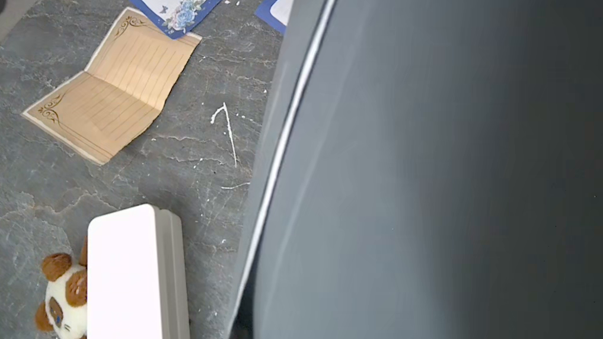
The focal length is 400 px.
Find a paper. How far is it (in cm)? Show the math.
Position in the image: (109, 103)
Opposite edges: (63, 142), (167, 37)
Apparent span = √((167 − 63)² + (142 − 37)²) = 148 px
Physical span ≈ 16.0 cm
Depth = focal length × physical span ÷ apparent span = 400 × 16.0 ÷ 148 = 43.2 cm
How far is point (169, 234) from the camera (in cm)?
36.2
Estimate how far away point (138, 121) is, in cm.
43.4
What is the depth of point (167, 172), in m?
0.415
